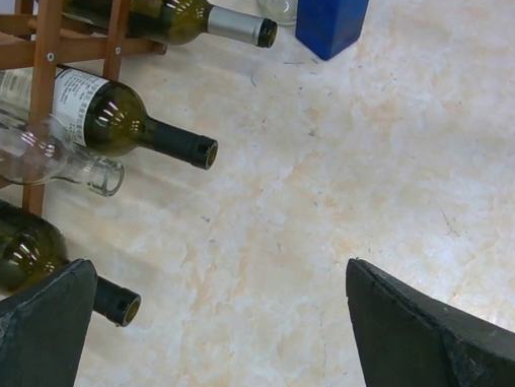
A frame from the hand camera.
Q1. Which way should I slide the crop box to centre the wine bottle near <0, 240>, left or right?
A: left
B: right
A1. A

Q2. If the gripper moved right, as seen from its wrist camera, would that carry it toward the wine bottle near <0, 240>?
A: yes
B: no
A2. B

